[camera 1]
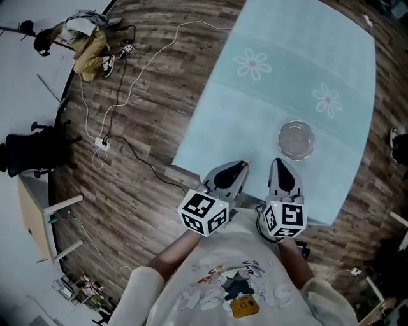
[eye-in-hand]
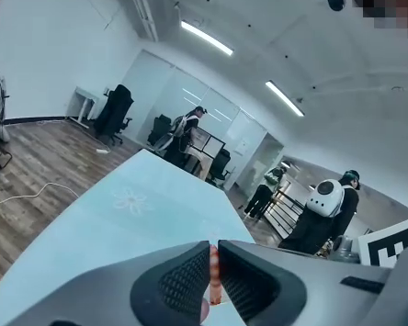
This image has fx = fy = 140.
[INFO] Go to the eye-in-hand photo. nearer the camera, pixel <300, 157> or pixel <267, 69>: Pixel <267, 69>
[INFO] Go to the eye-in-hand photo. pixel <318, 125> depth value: 3.5 metres
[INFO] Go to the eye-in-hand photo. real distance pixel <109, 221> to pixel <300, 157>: 4.7 metres
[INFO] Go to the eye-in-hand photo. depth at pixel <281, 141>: 4.4 metres
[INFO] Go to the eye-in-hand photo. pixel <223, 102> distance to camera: 3.8 metres
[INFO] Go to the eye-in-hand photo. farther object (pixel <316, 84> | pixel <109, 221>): Pixel <316, 84>
